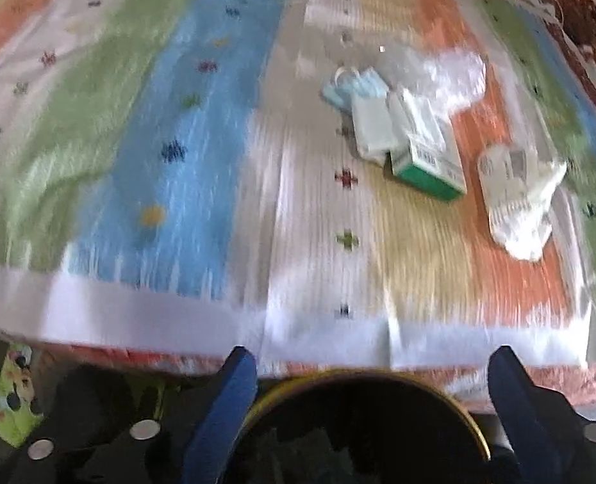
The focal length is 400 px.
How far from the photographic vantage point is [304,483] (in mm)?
445

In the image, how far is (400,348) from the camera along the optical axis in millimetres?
287

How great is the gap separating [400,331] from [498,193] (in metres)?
0.169

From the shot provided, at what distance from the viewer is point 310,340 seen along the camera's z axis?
0.901ft

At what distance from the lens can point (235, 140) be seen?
321 millimetres

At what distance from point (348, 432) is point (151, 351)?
1.093 feet

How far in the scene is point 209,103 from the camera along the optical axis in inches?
13.27

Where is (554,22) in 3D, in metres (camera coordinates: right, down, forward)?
(0.652, -0.611, 0.769)

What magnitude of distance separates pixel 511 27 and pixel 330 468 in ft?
2.856

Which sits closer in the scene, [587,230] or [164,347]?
[164,347]

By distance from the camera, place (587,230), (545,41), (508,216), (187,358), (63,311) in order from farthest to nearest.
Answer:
(545,41) > (587,230) > (508,216) > (187,358) > (63,311)

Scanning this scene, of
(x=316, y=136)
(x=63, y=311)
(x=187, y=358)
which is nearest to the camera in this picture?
(x=63, y=311)

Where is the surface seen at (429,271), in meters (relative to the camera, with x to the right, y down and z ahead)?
(0.104, 0.023, 0.301)

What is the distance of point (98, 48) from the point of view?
1.159 feet

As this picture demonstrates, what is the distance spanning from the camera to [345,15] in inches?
18.29

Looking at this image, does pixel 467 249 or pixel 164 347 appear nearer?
pixel 164 347

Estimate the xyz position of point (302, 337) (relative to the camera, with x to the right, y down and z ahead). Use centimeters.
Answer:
(0.2, 6.7, 27.3)

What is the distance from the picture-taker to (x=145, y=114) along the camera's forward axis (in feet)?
1.053

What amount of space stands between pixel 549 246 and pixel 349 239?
0.757ft

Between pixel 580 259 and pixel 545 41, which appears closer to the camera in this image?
pixel 580 259

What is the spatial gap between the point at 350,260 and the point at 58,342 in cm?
22.8

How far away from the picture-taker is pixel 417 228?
1.039ft

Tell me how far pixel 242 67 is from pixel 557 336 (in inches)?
16.27
